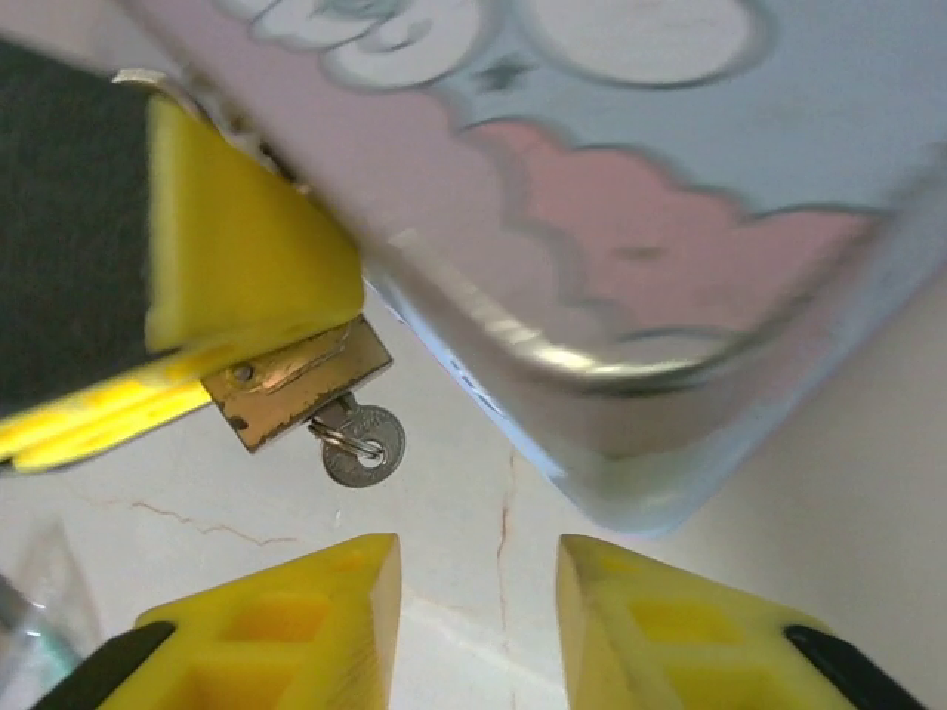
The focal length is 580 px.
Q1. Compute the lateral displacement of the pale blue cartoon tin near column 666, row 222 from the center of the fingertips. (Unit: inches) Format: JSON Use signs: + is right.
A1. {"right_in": 0.6}

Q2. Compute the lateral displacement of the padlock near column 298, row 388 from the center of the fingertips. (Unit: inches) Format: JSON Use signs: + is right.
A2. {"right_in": -1.2}

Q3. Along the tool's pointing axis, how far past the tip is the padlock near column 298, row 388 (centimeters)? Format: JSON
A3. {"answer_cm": 1.7}

